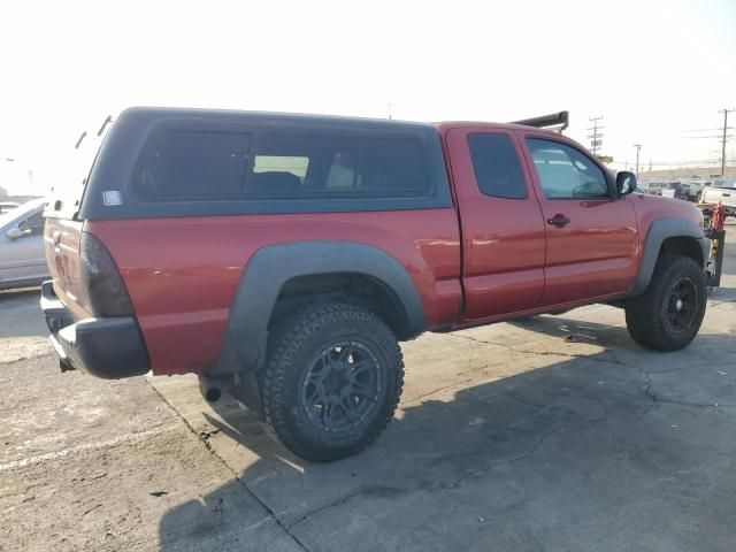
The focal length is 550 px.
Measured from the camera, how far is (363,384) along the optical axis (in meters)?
3.33

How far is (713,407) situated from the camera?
3887mm

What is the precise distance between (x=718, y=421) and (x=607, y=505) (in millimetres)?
1498

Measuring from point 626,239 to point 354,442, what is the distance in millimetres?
2944

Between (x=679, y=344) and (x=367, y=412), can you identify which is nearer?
(x=367, y=412)

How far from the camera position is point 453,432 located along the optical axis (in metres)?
3.58

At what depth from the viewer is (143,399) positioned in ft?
13.9

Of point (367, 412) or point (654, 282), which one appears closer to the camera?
point (367, 412)

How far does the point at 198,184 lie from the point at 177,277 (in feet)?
1.60

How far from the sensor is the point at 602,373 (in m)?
4.67

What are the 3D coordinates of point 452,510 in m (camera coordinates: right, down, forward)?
(0.41, 1.15, 2.70)

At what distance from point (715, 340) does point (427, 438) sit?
3.82 metres

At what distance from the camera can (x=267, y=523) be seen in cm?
262

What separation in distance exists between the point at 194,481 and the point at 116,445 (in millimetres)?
782

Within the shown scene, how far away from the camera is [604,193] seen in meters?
4.61

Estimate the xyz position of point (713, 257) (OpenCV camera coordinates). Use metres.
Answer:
(4.90, -0.27, 7.82)

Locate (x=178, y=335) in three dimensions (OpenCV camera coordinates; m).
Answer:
(-0.94, 0.29, 2.73)

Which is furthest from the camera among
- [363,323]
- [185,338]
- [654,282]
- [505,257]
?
[654,282]

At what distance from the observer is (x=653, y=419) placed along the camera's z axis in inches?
146

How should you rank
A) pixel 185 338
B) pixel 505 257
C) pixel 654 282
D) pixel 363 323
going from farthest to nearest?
1. pixel 654 282
2. pixel 505 257
3. pixel 363 323
4. pixel 185 338

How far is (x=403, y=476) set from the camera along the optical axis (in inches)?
120

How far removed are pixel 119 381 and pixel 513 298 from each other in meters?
3.26

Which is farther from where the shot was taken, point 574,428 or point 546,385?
point 546,385
